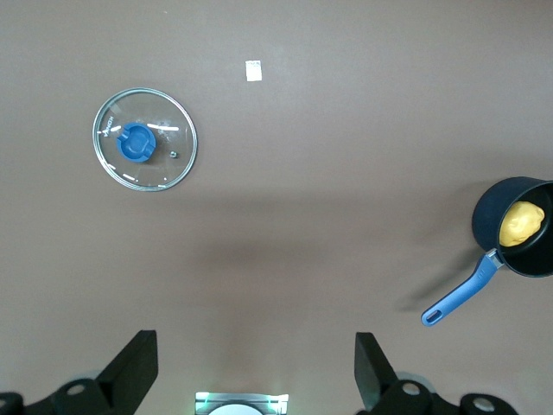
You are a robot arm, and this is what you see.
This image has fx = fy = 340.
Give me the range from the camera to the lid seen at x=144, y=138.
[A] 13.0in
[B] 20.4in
[B] 20.4in
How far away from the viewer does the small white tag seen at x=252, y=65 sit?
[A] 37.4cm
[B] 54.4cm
[B] 54.4cm
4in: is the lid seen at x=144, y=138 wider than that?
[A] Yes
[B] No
[A] Yes
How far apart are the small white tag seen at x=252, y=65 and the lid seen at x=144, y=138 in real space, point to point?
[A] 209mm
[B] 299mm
[A] 209mm
